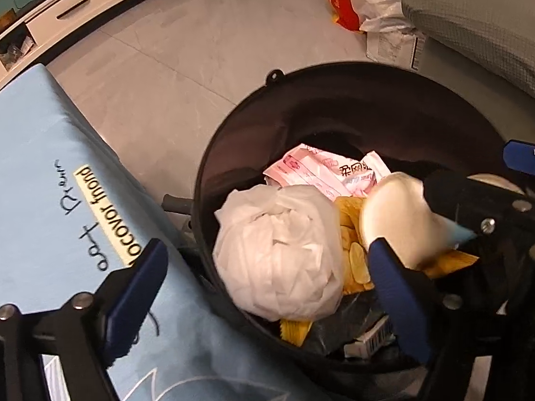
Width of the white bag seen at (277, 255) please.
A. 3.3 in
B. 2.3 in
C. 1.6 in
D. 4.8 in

B. 2.3 in

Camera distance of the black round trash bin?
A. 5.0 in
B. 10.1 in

B. 10.1 in

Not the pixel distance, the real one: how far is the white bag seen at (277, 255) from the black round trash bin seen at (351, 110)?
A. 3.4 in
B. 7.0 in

B. 7.0 in

